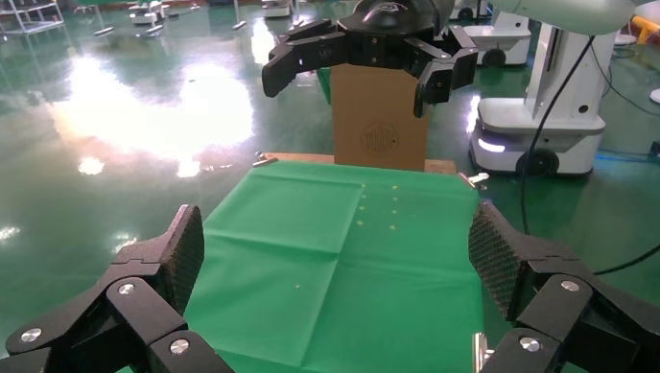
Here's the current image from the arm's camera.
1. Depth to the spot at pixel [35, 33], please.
Around 506.0cm.
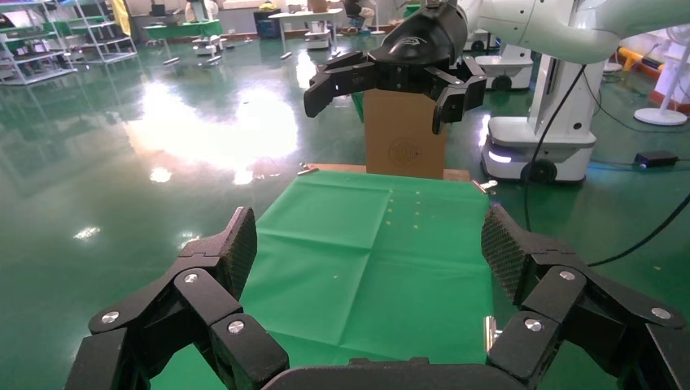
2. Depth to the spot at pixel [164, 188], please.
Around 233.2cm.
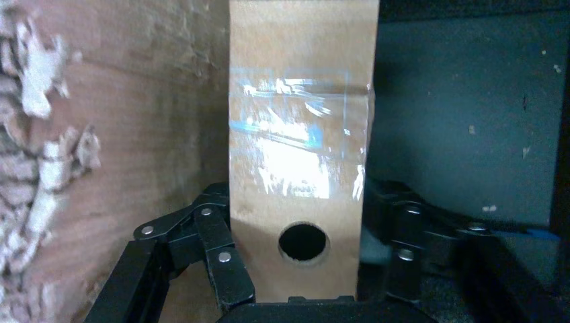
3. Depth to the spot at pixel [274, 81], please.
Around 11.6cm.
